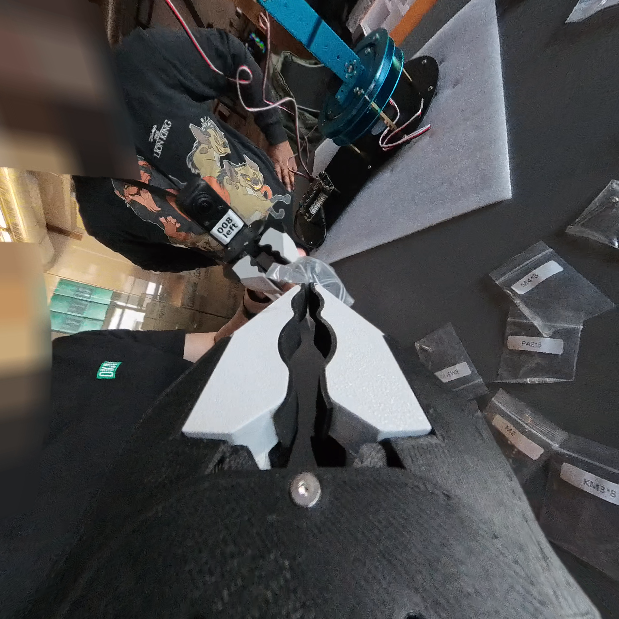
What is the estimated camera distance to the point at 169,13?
4869mm

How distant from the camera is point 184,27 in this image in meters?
0.611

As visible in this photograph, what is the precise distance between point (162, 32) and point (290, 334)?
0.957 meters

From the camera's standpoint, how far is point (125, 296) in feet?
7.128

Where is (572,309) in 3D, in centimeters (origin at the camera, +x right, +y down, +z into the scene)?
(17.5, 0.0, 17.3)

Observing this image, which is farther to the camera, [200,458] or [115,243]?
[115,243]

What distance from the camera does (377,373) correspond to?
80mm

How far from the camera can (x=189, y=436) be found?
0.064 m

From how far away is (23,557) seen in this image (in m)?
0.249

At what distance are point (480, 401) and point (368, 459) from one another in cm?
18.9

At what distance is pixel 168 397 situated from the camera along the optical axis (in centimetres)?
7.3

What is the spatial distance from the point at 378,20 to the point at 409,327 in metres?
1.504

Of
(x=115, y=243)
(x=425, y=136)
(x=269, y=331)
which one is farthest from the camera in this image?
(x=115, y=243)

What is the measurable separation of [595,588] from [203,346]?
1.741 feet

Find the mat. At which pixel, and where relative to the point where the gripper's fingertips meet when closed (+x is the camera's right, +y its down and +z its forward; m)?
(452, 151), offset (0.153, -0.155, 0.122)

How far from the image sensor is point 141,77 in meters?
0.616

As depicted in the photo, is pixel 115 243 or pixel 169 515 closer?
pixel 169 515

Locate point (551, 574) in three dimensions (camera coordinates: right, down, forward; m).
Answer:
(0.040, 0.044, 0.043)

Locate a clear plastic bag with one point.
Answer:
(301, 270)
